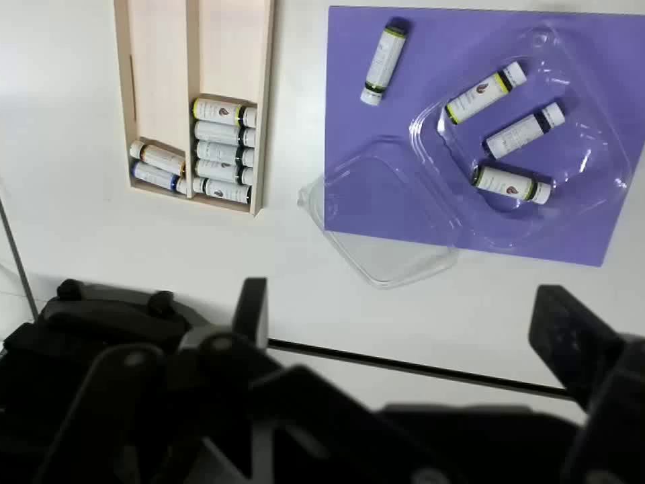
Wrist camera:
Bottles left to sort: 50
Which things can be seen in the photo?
Small labelled bottles, a wooden tray, a clear plastic container, a purple sheet and black gripper parts

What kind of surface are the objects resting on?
They are on a white surface, partly covered by a purple sheet.

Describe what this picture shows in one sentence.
Small labelled bottles lie in a divided wooden tray, in an open clear plastic container and on a purple sheet, with black gripper parts in the foreground.

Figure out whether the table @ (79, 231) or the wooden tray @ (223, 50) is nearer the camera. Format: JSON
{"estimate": "wooden tray"}

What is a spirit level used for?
It is used to check whether a surface is perfectly horizontal or vertical.

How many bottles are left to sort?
50 bottles

